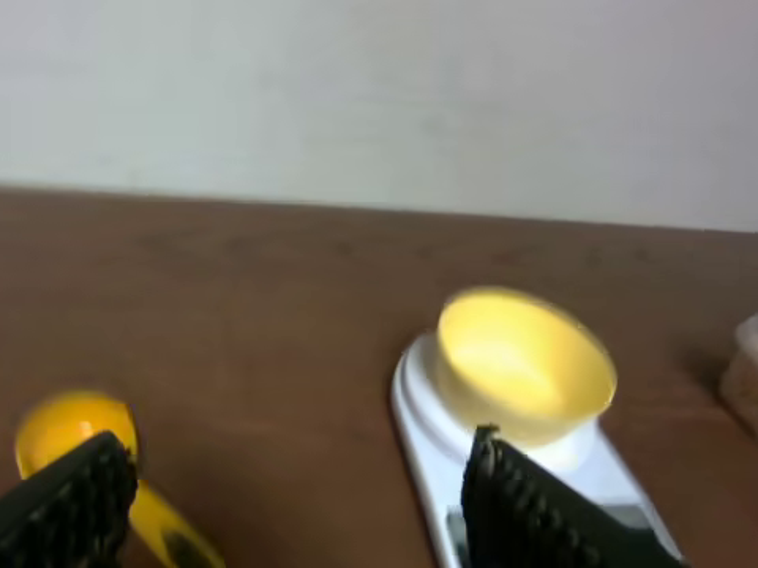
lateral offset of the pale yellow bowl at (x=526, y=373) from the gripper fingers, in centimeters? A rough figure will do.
Right 17 cm.
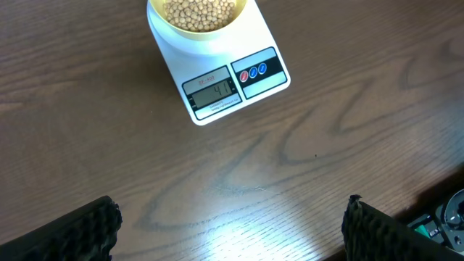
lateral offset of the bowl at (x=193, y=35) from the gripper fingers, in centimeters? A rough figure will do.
Left 5 cm.
